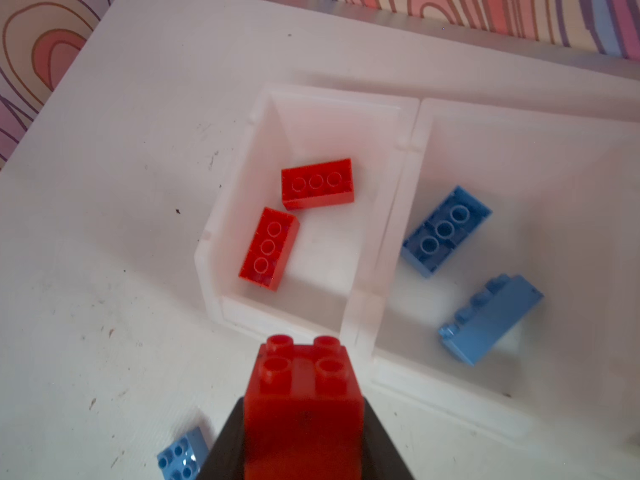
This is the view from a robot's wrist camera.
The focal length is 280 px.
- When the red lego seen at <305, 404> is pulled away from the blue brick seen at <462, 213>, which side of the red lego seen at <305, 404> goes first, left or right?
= left
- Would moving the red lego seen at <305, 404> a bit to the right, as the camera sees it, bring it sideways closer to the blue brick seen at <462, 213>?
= yes
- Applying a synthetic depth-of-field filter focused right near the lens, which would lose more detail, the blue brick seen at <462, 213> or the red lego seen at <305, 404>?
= the blue brick
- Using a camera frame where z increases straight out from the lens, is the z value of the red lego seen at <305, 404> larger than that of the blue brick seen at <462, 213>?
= no
